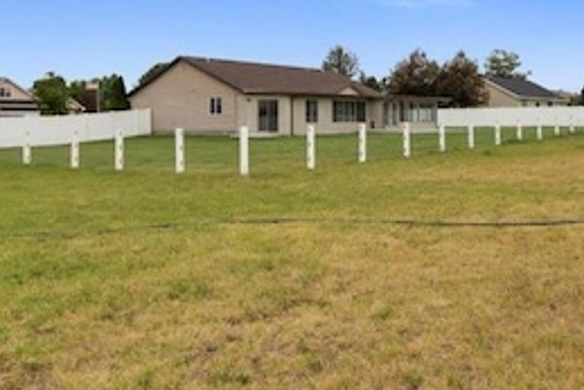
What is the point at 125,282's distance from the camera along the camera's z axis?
649 cm

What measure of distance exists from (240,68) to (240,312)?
128ft

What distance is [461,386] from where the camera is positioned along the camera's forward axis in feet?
12.8

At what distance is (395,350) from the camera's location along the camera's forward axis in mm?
4512

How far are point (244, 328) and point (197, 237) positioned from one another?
332cm

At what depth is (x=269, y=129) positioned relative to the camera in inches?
1593

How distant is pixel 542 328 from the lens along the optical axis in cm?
471

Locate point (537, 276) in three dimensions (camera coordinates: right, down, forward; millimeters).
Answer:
(2138, 706, 6041)

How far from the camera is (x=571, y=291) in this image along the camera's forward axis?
5.49 metres

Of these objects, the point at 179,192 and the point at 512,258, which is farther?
the point at 179,192

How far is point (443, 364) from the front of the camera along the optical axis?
424cm

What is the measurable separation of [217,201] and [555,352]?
784 cm

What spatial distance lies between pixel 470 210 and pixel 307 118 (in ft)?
109

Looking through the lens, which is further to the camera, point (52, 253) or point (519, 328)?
point (52, 253)

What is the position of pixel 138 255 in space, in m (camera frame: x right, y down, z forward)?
(-1.47, 0.57, 7.54)

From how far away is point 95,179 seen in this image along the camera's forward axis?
53.5 ft

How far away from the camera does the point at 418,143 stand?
27964 mm

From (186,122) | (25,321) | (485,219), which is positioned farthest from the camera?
(186,122)

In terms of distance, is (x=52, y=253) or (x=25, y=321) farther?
(x=52, y=253)

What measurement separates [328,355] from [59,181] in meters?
12.7

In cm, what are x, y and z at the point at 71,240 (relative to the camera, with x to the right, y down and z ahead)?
(-241, 46, 860)

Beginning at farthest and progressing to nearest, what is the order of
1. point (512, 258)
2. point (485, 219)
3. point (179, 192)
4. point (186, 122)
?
point (186, 122) → point (179, 192) → point (485, 219) → point (512, 258)

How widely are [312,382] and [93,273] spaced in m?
3.33
